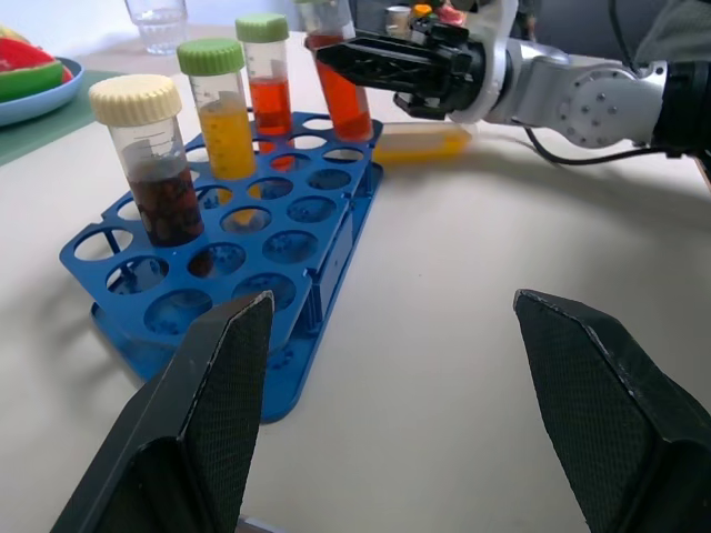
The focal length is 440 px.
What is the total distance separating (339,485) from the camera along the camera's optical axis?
169 mm

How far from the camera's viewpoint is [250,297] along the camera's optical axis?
96 mm

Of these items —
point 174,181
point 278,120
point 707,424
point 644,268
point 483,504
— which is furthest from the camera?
point 278,120

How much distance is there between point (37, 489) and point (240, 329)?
154 millimetres

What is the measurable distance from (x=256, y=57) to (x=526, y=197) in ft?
0.721

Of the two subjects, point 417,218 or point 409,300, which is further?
point 417,218

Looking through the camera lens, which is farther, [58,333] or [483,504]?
[58,333]

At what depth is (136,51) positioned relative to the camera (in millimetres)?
679

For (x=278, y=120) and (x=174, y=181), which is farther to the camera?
(x=278, y=120)

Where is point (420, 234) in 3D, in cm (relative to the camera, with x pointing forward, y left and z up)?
(29.6, -4.4, 2.2)

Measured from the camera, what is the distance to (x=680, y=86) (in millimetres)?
290

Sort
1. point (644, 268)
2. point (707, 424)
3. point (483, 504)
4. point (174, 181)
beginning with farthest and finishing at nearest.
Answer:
point (644, 268) → point (174, 181) → point (483, 504) → point (707, 424)

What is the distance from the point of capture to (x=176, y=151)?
0.658ft

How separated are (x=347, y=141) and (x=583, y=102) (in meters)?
0.171

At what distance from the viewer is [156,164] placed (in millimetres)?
198

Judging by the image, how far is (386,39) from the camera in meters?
0.294

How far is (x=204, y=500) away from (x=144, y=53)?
768 mm

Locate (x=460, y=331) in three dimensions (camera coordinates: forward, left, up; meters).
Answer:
(0.230, -0.055, -0.033)

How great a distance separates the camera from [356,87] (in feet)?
0.984

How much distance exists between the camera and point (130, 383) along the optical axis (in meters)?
0.207

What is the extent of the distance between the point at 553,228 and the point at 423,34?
0.163m

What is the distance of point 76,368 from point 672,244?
0.362 metres

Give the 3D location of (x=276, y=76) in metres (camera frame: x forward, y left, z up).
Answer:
(0.309, 0.056, 0.136)
